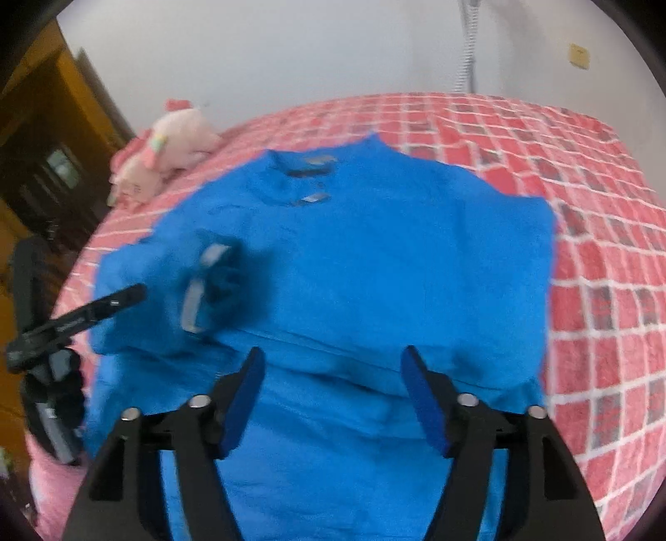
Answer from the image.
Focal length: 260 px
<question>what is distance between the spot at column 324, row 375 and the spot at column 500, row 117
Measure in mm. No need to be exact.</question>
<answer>471 mm</answer>
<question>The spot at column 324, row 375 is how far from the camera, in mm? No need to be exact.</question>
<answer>153 mm</answer>
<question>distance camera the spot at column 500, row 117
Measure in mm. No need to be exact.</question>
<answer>296 mm</answer>
